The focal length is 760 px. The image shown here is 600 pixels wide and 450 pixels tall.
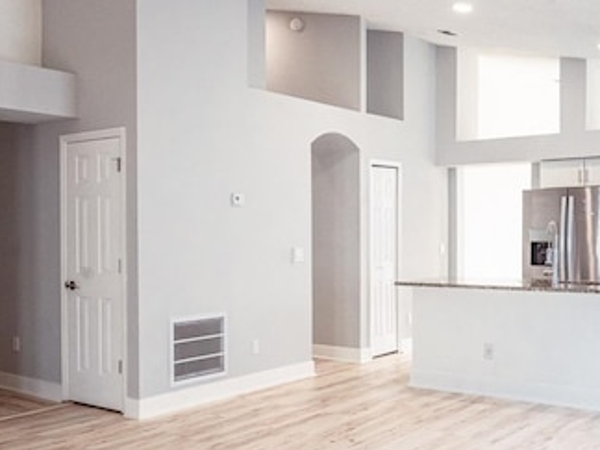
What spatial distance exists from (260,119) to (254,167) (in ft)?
1.43

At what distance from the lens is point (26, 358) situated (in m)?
6.09

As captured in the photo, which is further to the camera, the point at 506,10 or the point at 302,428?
the point at 506,10

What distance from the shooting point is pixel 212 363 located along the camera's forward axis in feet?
19.9

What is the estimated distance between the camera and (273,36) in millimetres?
8463

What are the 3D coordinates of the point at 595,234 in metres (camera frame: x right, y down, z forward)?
(2.94, 0.10, 8.24)

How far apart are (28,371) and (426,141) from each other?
5.40 meters

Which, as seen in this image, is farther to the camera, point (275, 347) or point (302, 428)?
point (275, 347)

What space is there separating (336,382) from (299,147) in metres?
2.17

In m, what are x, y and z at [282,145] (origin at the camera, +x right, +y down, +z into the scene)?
(-0.17, -0.72, 6.93)

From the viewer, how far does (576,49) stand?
8015 mm

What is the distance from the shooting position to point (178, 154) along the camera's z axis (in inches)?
228

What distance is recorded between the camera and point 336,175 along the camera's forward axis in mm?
8146

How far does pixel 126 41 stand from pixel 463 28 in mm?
3541

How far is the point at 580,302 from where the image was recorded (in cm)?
611

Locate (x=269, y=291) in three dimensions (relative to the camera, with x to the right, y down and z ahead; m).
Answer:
(-0.28, 0.59, 6.72)

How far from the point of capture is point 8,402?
575cm

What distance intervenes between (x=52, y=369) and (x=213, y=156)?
7.10 ft

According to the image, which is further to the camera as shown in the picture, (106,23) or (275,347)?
(275,347)

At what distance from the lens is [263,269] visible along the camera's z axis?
262 inches

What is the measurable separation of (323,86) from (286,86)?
0.47 metres
